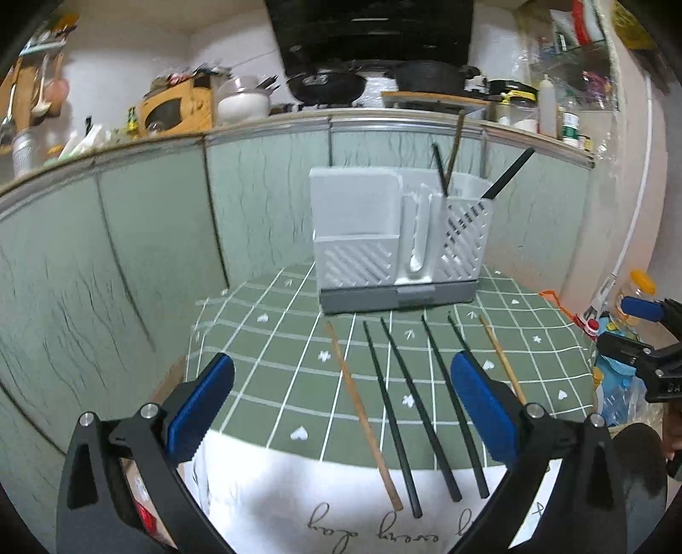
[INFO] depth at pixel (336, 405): 234 mm
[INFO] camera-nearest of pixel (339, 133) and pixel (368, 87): pixel (339, 133)
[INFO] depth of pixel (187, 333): 781 mm
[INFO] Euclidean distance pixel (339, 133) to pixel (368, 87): 645 mm
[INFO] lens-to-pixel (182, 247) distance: 731 mm
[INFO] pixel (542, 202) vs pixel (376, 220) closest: pixel (376, 220)
